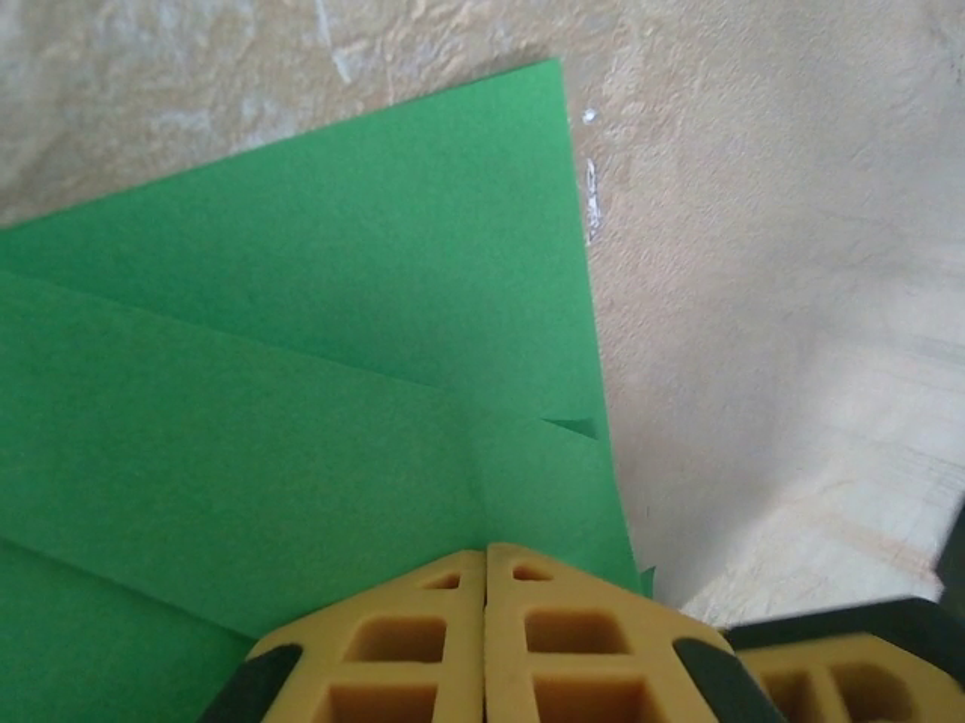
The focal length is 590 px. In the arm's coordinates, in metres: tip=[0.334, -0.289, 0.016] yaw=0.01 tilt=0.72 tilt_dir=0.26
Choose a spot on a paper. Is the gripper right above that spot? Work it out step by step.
Paper: pixel (290, 360)
Spot straight below the gripper: (481, 572)
Gap right in the image ≈ -0.029 m
Gap up in the image ≈ 0.041 m
Image right, in the arm's axes = (cos(yaw), sin(yaw)) = (cos(0.01), sin(0.01)) = (1.000, 0.010)
Image up, in the arm's axes = (-sin(yaw), cos(yaw)) = (-0.010, 1.000)
Move = gap right × image right + gap up × image up = -0.029 × (1.000, 0.010) + 0.041 × (-0.010, 1.000) = (-0.029, 0.041) m
New position = tip + move = (0.334, -0.289) + (-0.029, 0.041) = (0.305, -0.248) m
Length of the move = √((-0.029)² + 0.041²) = 0.050 m
Lined up (within 0.02 m)? 0.050 ≥ 0.02, so no
